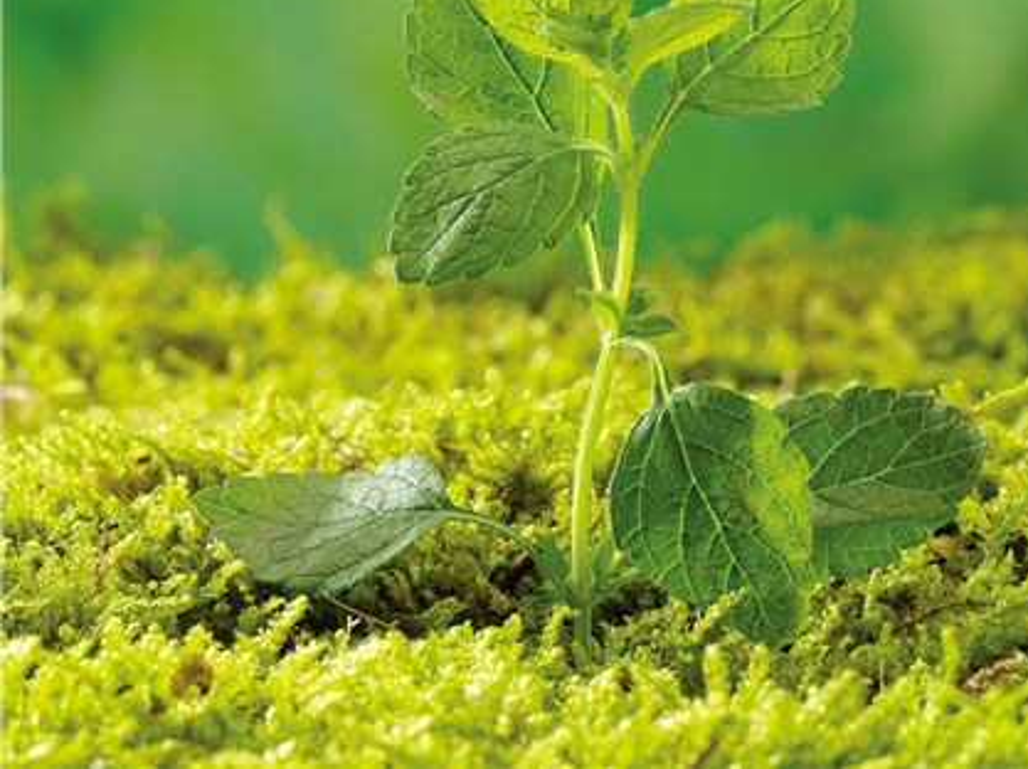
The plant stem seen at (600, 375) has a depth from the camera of 37.7 centimeters.
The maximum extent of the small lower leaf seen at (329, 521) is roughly 4.0 centimeters.
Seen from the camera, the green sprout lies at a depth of 36.4 centimeters.
